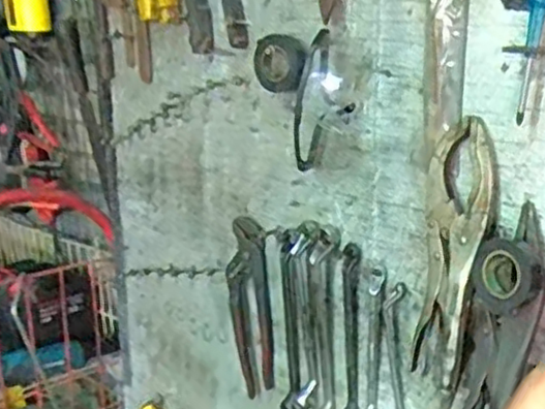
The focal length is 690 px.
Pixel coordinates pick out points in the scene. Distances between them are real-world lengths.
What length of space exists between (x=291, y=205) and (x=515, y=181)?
30.3 centimetres

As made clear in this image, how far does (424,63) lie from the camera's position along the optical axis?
2.080 feet

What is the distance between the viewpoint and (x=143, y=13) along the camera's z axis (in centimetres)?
91.4

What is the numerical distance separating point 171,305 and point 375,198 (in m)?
0.442

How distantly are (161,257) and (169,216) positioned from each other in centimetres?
8.7

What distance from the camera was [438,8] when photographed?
23.93 inches

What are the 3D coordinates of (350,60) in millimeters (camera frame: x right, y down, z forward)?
(81, -148, 711)

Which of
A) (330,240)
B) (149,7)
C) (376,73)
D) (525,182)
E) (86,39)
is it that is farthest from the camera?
(86,39)

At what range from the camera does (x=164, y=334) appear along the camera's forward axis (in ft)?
3.593

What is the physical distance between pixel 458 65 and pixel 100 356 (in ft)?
2.748

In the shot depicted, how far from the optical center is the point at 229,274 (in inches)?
35.42

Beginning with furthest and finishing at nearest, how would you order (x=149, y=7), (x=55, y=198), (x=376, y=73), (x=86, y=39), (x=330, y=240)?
(x=55, y=198), (x=86, y=39), (x=149, y=7), (x=330, y=240), (x=376, y=73)

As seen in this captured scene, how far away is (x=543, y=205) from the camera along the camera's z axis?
0.583m

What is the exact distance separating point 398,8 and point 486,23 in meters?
0.097

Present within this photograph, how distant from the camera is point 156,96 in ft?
3.171

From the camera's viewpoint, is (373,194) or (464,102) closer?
(464,102)

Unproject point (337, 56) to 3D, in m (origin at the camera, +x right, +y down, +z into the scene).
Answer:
(0.069, -0.153, 0.719)

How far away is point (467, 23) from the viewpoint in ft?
1.981

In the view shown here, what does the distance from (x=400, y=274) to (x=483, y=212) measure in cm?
14.2

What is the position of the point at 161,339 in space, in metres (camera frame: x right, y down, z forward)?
(-0.168, 0.211, 1.108)

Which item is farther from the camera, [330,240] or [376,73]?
[330,240]

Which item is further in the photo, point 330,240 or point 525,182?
point 330,240

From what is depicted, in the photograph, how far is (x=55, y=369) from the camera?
1.183 metres
